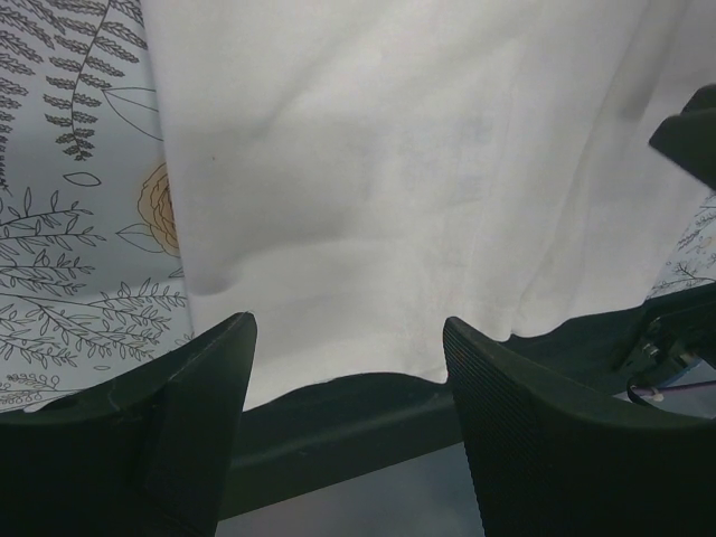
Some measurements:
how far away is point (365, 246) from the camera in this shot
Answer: 7.3 in
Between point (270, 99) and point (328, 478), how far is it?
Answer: 10.3 in
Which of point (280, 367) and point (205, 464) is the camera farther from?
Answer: point (280, 367)
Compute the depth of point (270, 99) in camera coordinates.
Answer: 5.3 in
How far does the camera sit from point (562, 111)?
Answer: 6.9 in
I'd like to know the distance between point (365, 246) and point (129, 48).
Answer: 4.2 in
